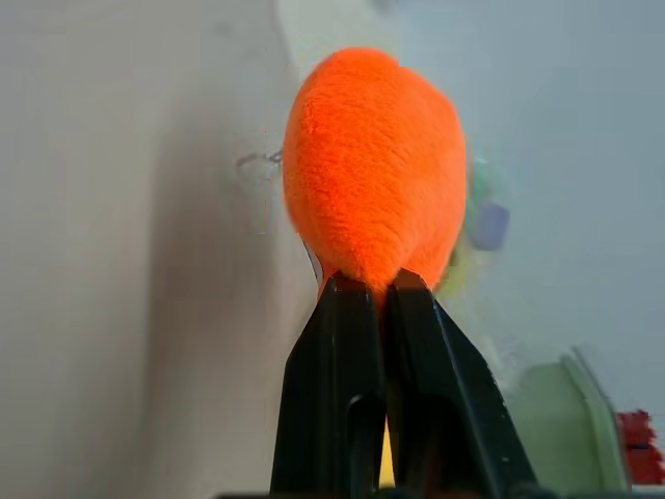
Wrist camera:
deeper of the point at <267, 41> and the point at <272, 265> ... the point at <267, 41>
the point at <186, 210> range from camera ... 166 mm
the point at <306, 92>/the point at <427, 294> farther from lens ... the point at <306, 92>
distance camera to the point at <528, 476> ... 56 mm
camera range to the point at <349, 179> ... 86 mm
